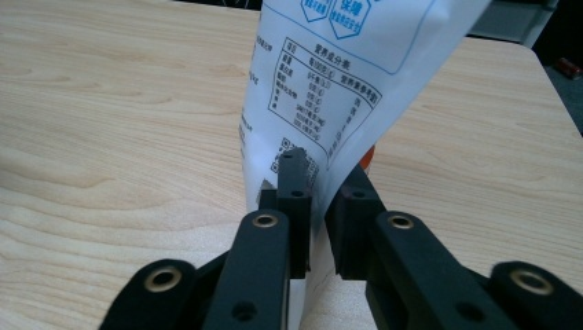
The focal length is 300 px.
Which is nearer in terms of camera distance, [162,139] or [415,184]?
[415,184]

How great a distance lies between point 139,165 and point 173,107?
2.76 inches

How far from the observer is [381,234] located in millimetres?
69

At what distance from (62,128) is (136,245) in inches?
5.64

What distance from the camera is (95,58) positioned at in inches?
12.82

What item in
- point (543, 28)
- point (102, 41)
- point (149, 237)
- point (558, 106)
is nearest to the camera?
point (149, 237)

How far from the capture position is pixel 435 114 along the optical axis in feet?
0.830

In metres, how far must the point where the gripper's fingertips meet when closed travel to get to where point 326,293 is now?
0.070

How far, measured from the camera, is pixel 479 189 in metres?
0.197

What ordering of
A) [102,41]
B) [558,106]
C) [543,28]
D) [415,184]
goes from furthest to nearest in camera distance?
[543,28] → [102,41] → [558,106] → [415,184]

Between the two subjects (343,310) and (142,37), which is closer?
(343,310)

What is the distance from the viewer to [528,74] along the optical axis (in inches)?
11.78

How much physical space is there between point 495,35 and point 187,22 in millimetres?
1389

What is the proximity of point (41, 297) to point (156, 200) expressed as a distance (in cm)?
7.2

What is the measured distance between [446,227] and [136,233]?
18.2cm

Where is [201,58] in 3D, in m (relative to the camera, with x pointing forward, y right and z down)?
(0.326, -0.098, -0.116)

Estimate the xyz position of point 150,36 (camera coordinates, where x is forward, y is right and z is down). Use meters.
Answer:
(0.365, -0.173, -0.158)

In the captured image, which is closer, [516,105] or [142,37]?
[516,105]

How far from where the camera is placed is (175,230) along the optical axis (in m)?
0.176

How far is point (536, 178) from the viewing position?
204 mm

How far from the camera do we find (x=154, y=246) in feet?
0.552

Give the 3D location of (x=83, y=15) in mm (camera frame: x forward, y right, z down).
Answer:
(413, -289, -208)

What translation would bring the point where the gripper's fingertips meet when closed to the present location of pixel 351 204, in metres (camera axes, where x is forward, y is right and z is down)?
(-0.035, 0.007, 0.004)

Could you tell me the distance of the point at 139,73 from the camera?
302 mm

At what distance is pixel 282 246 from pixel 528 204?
7.76 inches

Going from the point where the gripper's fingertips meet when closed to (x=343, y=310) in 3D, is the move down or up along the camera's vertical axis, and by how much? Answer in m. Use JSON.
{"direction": "down", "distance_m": 0.064}

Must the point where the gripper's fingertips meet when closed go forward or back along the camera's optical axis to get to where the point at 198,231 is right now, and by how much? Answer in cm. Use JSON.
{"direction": "forward", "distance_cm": 6.2}
